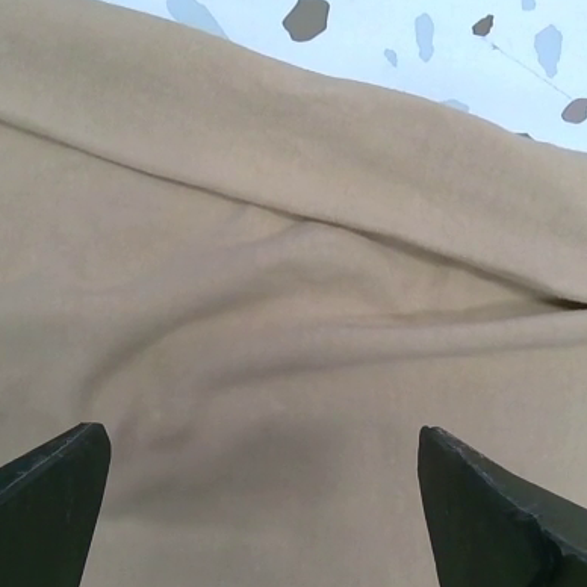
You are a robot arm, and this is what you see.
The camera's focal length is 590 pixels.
end effector to the tan cloth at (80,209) axial (cm) ... 8
left or right from the fingertips to the tan cloth ... left
